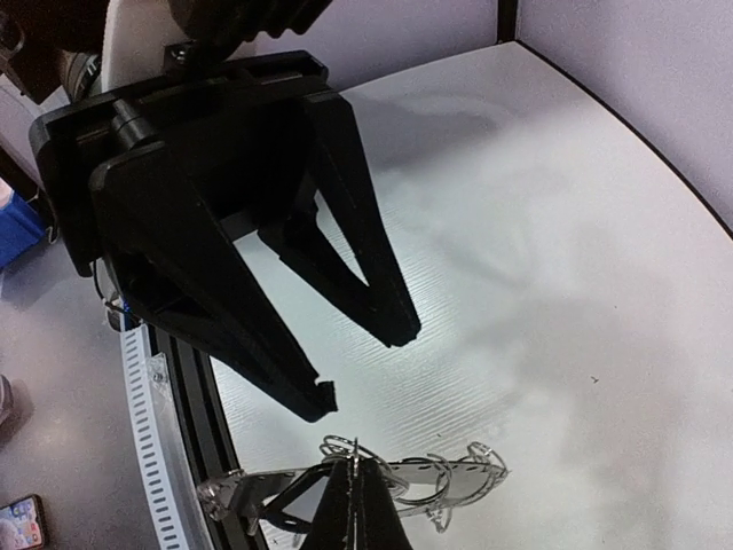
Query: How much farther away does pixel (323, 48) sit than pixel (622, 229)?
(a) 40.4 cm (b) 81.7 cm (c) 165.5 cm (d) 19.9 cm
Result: d
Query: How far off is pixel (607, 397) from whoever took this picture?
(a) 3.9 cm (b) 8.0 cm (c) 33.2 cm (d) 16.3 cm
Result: c
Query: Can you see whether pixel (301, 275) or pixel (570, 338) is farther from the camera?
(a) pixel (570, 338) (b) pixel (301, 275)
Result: a
